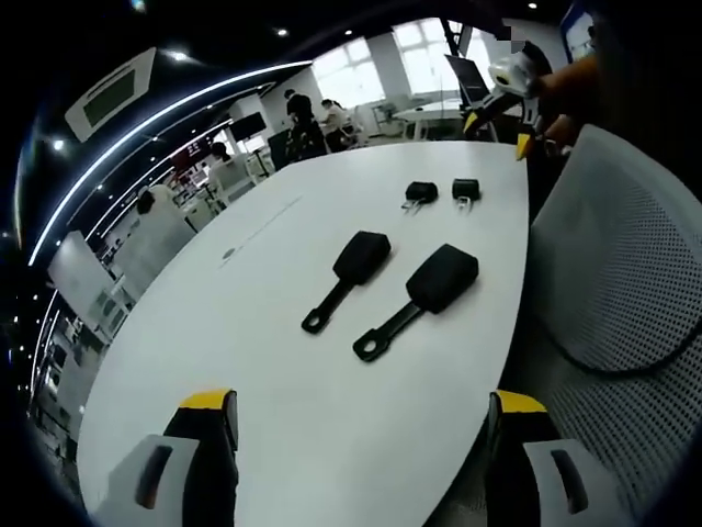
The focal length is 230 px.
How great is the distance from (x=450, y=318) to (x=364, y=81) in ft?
16.225

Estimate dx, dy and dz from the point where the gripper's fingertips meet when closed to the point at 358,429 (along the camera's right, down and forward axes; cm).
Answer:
(-0.7, 7.4, 5.9)

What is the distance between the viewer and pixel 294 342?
26.5 cm

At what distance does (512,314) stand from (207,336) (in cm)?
43.6

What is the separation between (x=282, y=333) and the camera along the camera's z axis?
280 millimetres

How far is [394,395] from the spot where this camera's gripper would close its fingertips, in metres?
0.090

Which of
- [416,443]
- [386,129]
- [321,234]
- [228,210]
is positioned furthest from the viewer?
[386,129]

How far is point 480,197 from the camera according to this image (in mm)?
361

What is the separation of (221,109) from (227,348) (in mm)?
6892

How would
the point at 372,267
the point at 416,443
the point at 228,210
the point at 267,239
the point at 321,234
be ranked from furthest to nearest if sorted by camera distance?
the point at 228,210
the point at 267,239
the point at 321,234
the point at 372,267
the point at 416,443

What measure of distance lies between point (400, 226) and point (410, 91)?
4256 mm

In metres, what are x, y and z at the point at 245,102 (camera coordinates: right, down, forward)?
(-2.983, -4.495, 4.091)

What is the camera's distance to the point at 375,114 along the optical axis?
3548 millimetres

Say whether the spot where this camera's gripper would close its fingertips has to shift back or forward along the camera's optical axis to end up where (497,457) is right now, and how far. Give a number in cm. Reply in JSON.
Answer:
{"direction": "back", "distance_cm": 6.5}

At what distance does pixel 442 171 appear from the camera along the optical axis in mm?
475

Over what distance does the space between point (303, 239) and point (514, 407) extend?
41.9 cm

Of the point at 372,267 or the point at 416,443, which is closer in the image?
the point at 416,443

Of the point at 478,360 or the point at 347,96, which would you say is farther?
the point at 347,96

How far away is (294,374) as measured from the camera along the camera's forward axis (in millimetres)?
232

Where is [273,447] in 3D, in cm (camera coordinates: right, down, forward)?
(-8.9, 16.9, 17.6)

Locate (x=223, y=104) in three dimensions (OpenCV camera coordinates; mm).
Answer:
(-3648, -4571, 3986)

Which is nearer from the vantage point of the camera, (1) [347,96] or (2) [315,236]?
(2) [315,236]

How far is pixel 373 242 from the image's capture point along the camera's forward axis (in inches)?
11.88

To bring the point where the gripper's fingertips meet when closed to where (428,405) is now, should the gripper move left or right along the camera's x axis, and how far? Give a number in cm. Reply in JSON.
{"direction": "right", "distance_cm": 5.3}

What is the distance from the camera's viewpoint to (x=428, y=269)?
0.243 meters

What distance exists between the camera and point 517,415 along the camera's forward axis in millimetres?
67

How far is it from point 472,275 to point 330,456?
0.761 feet
